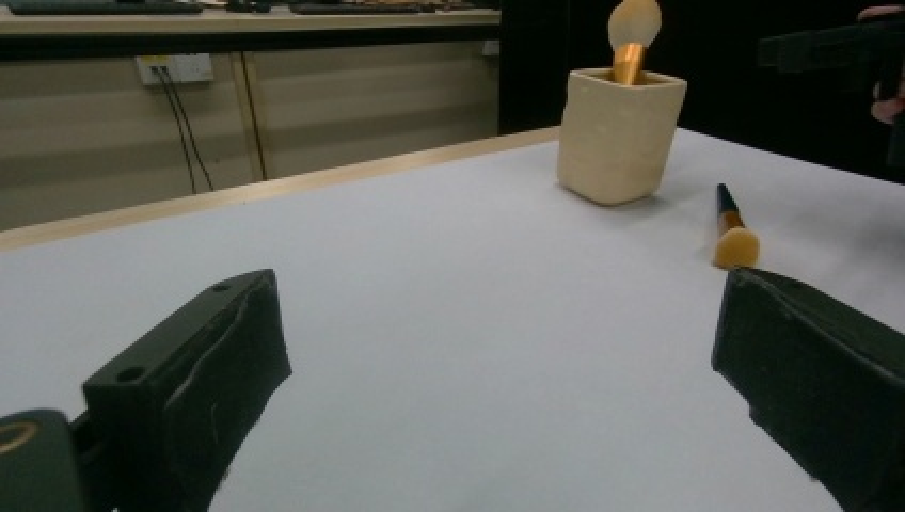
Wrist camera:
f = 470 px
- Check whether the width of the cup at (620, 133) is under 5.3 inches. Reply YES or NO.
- YES
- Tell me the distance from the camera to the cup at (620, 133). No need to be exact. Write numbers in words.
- fifteen inches
